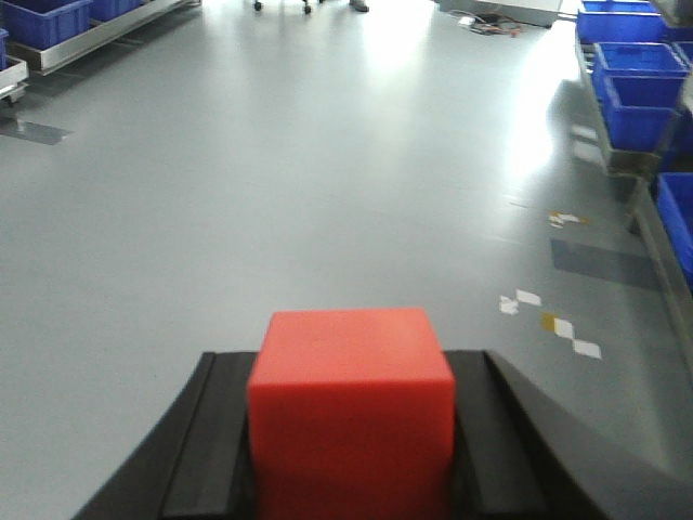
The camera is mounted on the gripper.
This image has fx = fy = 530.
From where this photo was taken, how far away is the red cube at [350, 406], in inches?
It's 3.5 inches away.

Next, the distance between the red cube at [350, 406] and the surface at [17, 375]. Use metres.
roughly 1.455 metres

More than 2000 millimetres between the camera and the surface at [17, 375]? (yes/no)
No

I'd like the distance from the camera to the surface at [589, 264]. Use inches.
70.2 inches from the camera.

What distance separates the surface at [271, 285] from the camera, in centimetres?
Close to 158.9 centimetres.

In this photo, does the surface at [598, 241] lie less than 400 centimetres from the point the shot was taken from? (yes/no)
Yes

